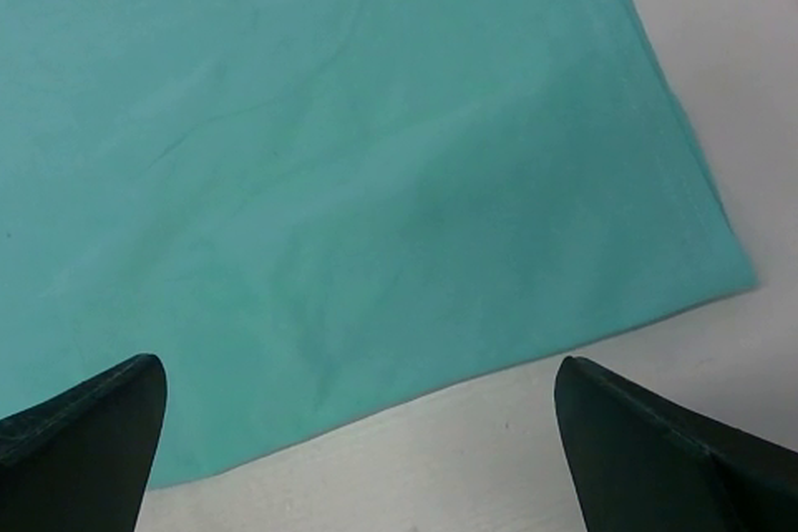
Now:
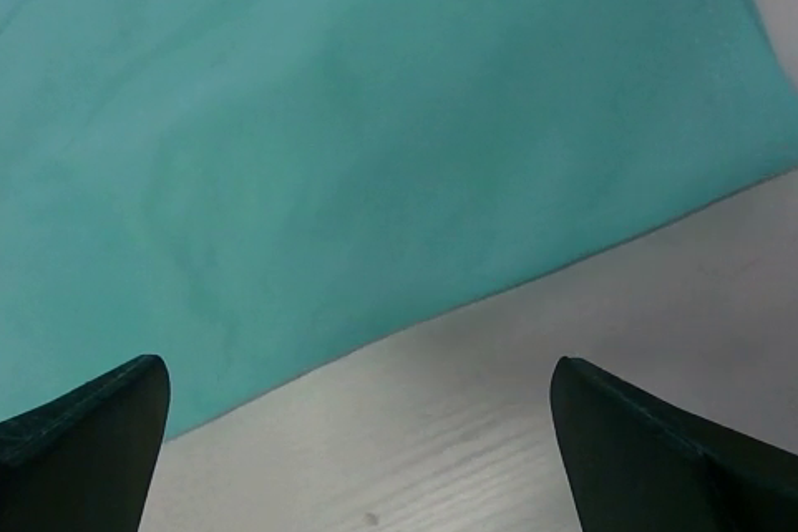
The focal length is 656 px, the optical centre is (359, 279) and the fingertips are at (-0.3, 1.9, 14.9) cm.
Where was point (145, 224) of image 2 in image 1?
[271, 289]
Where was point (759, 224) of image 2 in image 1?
[714, 330]
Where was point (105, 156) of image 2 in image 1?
[247, 238]
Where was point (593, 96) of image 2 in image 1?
[606, 232]
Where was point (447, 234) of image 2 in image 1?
[497, 316]
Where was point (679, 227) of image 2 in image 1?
[660, 327]
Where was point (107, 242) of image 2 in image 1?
[239, 300]
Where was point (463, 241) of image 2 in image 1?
[508, 322]
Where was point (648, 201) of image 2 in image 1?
[640, 306]
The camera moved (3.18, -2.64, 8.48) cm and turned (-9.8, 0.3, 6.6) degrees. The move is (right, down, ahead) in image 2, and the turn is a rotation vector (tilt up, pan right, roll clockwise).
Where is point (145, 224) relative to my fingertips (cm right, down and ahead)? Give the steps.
Match in image 1: (271, 289)
Lens distortion: small
Without the rotation = (271, 289) rotated by (9.8, -0.3, -6.6) degrees = (262, 187)
Shift in x = 262 - 145 = 117 px
Pixels from centre = 262 - 359 = -97 px
Depth = (focal length * move right - pixels from centre * move ahead) / shift = (656 * 3.18 - (-97) * 8.48) / 117 = (2086.08 - (-822.56)) / 117 = 2908.64 / 117 = 24.9 cm
Right of the camera = (x - centre x) * depth / focal length = (145 - 359) * 24.9 / 656 = -8.1 cm
Down from the camera = (y - centre y) * depth / focal length = (224 - 279) * 24.9 / 656 = -2.1 cm
From the fingertips = (right, down, depth) - fingertips = (-8.1, -2.1, 24.9) - (-0.3, 1.9, 14.9) = (-7.8, -4.0, 10.0) cm
Would the fingertips close on that exact spot? no
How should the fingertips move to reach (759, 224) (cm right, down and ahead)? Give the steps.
Match in image 1: (714, 330)
Lens distortion: small
Without the rotation = (714, 330) rotated by (9.8, -0.3, -6.6) degrees = (709, 177)
Shift in x = 709 - 759 = -50 px
Pixels from centre = 709 - 359 = 350 px
Depth = (focal length * move right - pixels from centre * move ahead) / shift = (656 * 3.18 - 350 * 8.48) / (-50) = (2086.08 - 2968) / (-50) = -881.92 / (-50) = 17.6 cm
Right of the camera ~ 10.9 cm
Down from the camera ~ -1.5 cm
From the fingertips = (right, down, depth) - fingertips = (10.9, -1.5, 17.6) - (-0.3, 1.9, 14.9) = (11.2, -3.4, 2.7) cm
Would the fingertips close on that exact spot? no
